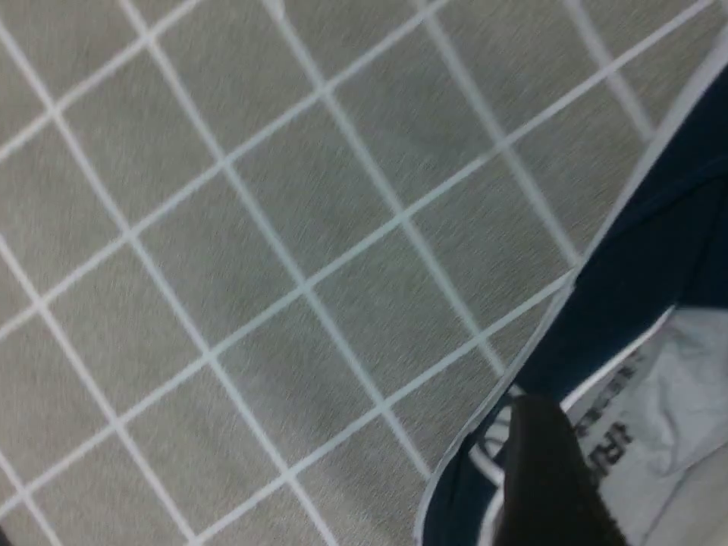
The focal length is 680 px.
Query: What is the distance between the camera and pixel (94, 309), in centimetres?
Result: ~24.2 centimeters
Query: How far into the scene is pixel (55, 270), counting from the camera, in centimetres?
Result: ~24.3 centimeters
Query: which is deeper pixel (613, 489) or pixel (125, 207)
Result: pixel (125, 207)
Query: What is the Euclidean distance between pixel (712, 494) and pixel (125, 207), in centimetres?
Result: ~20.3 centimeters
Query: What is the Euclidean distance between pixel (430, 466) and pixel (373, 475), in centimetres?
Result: ~2.0 centimeters
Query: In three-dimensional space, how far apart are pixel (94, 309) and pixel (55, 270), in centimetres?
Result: ~1.9 centimeters
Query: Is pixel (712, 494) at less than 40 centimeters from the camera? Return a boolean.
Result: true
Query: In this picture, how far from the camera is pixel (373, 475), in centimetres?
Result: ~23.5 centimeters
